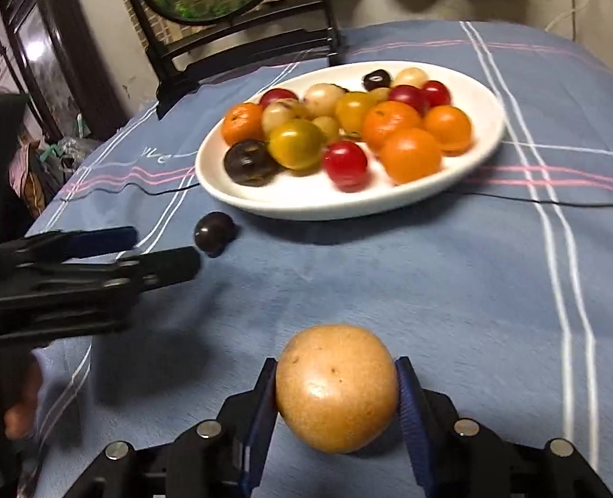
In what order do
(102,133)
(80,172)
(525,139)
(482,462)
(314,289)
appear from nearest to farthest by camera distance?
1. (482,462)
2. (314,289)
3. (525,139)
4. (80,172)
5. (102,133)

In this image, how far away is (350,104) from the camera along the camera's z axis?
25.0cm

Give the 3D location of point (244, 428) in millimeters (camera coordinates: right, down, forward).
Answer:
(-18, 47, 77)

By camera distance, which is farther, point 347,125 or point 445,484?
point 347,125

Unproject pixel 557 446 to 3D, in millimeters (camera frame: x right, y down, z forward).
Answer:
(62, 48, 52)

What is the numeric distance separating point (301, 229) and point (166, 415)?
5.61 inches

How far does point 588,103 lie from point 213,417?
42.1cm

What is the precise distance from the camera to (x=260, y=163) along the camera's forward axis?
0.803 ft

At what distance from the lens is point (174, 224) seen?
0.907ft

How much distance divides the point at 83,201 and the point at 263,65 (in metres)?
0.40

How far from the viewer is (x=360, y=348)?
101mm

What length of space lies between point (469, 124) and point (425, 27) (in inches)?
17.16

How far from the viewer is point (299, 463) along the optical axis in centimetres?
12.0

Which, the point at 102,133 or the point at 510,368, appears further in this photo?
the point at 102,133

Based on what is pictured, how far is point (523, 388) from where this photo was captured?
0.11m

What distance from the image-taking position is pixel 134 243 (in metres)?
0.23

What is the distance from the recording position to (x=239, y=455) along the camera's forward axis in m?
0.07

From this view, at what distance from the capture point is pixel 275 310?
0.587ft

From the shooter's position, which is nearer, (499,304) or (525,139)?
(499,304)

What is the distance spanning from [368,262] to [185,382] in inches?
4.88

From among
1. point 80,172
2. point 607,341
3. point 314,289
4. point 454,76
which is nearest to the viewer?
point 607,341

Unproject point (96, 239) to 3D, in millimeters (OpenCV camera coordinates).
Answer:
(-150, -11, 199)

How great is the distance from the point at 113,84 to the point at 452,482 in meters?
1.97
